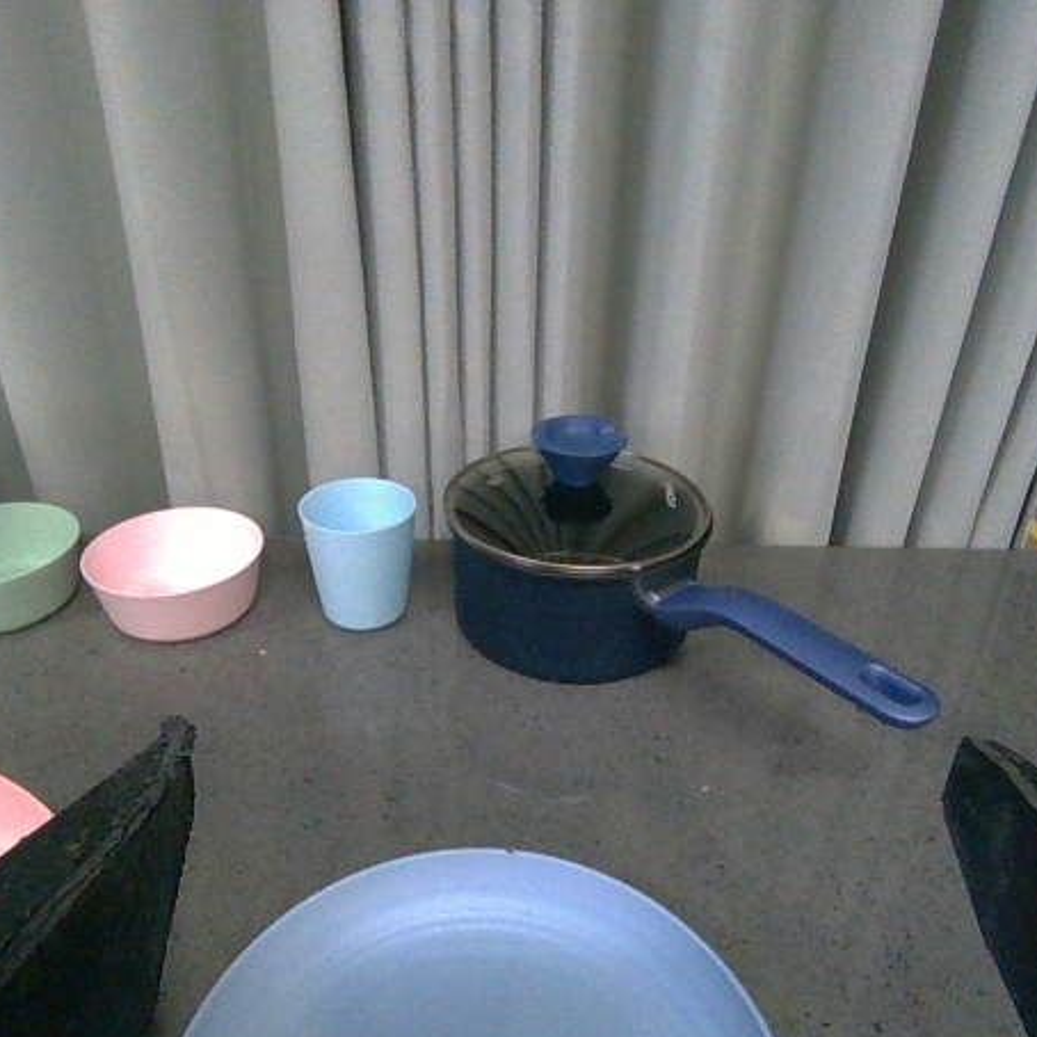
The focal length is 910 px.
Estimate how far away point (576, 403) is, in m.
0.672
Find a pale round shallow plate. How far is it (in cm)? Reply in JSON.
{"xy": [457, 971], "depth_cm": 37.9}
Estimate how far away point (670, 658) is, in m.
0.581
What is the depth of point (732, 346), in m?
0.670
